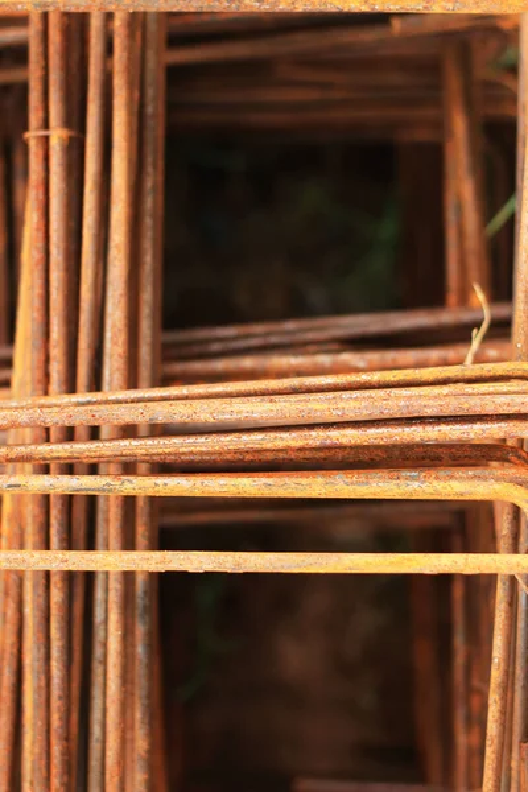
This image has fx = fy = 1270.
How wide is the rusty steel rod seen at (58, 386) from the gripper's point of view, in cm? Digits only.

0.6

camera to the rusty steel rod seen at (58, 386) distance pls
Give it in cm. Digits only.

48.9

